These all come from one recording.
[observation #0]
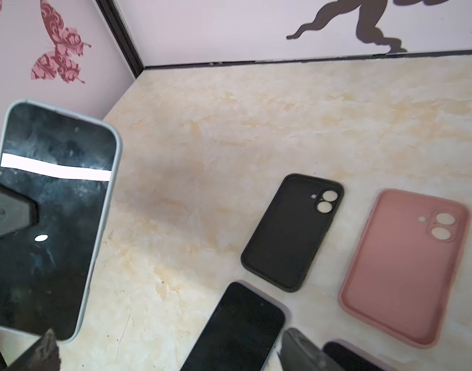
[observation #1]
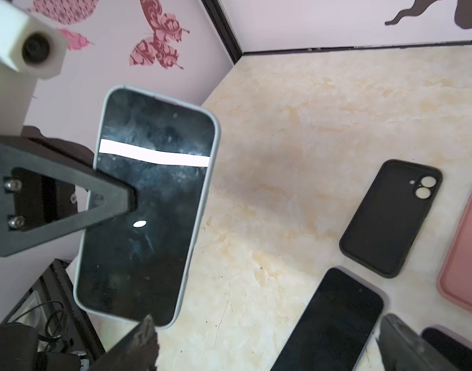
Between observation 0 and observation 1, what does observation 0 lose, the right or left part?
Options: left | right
left
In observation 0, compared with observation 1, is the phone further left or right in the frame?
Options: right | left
left
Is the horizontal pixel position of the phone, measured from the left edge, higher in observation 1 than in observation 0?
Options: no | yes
yes
